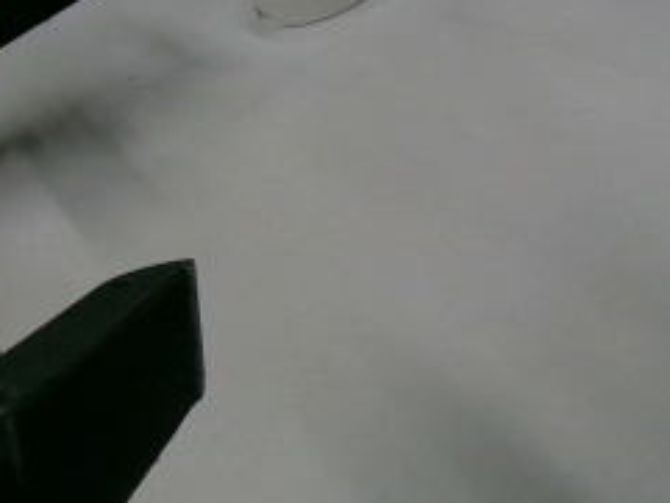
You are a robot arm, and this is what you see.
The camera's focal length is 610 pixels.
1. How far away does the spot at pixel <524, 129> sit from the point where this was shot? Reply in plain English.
The depth of the spot at pixel <524, 129> is 233mm.
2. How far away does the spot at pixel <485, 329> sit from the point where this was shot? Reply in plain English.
The depth of the spot at pixel <485, 329> is 187mm.
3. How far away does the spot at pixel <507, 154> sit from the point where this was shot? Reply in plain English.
The depth of the spot at pixel <507, 154> is 229mm.
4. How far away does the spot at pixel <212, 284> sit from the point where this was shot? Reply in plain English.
The depth of the spot at pixel <212, 284> is 254mm.
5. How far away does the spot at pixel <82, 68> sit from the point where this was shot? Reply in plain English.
The depth of the spot at pixel <82, 68> is 450mm.
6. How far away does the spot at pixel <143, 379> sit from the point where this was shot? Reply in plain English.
The depth of the spot at pixel <143, 379> is 83mm.
